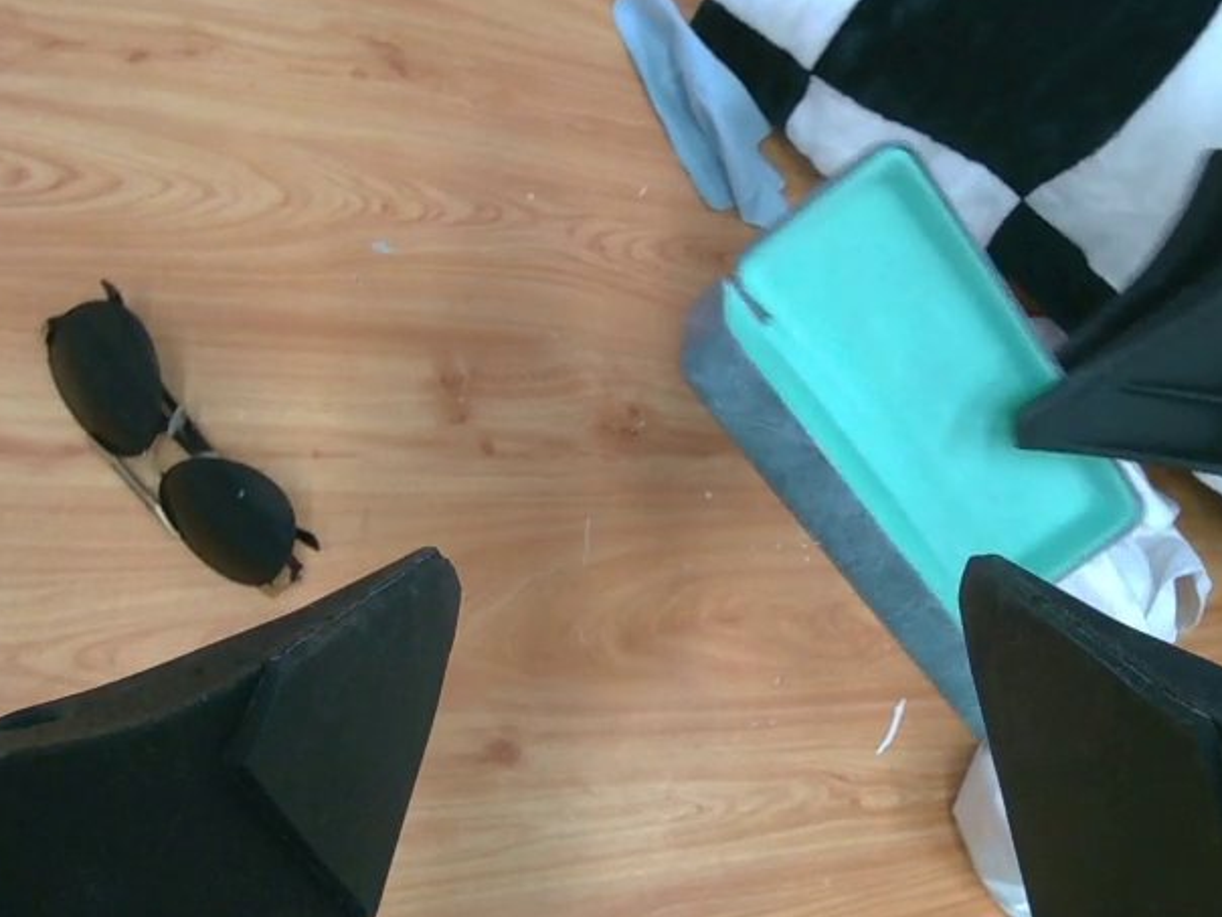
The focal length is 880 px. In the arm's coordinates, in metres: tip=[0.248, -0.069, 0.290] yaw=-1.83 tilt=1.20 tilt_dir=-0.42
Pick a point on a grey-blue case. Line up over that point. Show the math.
Grey-blue case: at (913, 387)
Where the gripper would land: (481, 661)
Error right in the picture ≈ 0.104 m
Error up in the picture ≈ 0.079 m
Picture right, in the arm's axes = (cos(yaw), sin(yaw)) = (cos(-1.83), sin(-1.83)) = (-0.256, -0.967)
Picture up, in the arm's axes = (-sin(yaw), cos(yaw)) = (0.967, -0.256)
Move = error right × picture right + error up × picture up = 0.104 × (-0.256, -0.967) + 0.079 × (0.967, -0.256) = (0.050, -0.121) m
New position = tip + move = (0.248, -0.069) + (0.050, -0.121) = (0.298, -0.190) m
Distance to move = √(0.050² + (-0.121)²) = 0.131 m
Lined up before moving (within 0.02 m)? 0.131 ≥ 0.02, so no
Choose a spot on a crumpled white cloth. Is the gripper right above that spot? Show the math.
Crumpled white cloth: at (1133, 567)
Where the gripper would land: (481, 661)
Error right in the picture ≈ 0.353 m
Error up in the picture ≈ 0.063 m
Picture right, in the arm's axes = (cos(yaw), sin(yaw)) = (cos(-1.83), sin(-1.83)) = (-0.256, -0.967)
Picture up, in the arm's axes = (-sin(yaw), cos(yaw)) = (0.967, -0.256)
Move = error right × picture right + error up × picture up = 0.353 × (-0.256, -0.967) + 0.063 × (0.967, -0.256) = (-0.029, -0.357) m
New position = tip + move = (0.248, -0.069) + (-0.029, -0.357) = (0.219, -0.426) m
Distance to move = √((-0.029)² + (-0.357)²) = 0.358 m
Lined up (within 0.02 m)? 0.358 ≥ 0.02, so no
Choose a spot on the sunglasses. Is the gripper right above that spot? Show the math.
Sunglasses: at (229, 521)
Where the gripper would land: (481, 661)
Error right in the picture ≈ -0.108 m
Error up in the picture ≈ 0.048 m
Picture right, in the arm's axes = (cos(yaw), sin(yaw)) = (cos(-1.83), sin(-1.83)) = (-0.256, -0.967)
Picture up, in the arm's axes = (-sin(yaw), cos(yaw)) = (0.967, -0.256)
Move = error right × picture right + error up × picture up = -0.108 × (-0.256, -0.967) + 0.048 × (0.967, -0.256) = (0.074, 0.092) m
New position = tip + move = (0.248, -0.069) + (0.074, 0.092) = (0.322, 0.023) m
Distance to move = √(0.074² + 0.092²) = 0.118 m
Lined up (within 0.02 m)? 0.118 ≥ 0.02, so no
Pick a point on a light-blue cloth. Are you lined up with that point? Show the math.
Light-blue cloth: at (705, 108)
Where the gripper would land: (481, 661)
Error right in the picture ≈ 0.090 m
Error up in the picture ≈ 0.302 m
Picture right, in the arm's axes = (cos(yaw), sin(yaw)) = (cos(-1.83), sin(-1.83)) = (-0.256, -0.967)
Picture up, in the arm's axes = (-sin(yaw), cos(yaw)) = (0.967, -0.256)
Move = error right × picture right + error up × picture up = 0.090 × (-0.256, -0.967) + 0.302 × (0.967, -0.256) = (0.269, -0.164) m
New position = tip + move = (0.248, -0.069) + (0.269, -0.164) = (0.517, -0.233) m
Distance to move = √(0.269² + (-0.164)²) = 0.315 m
Lined up (within 0.02 m)? 0.315 ≥ 0.02, so no
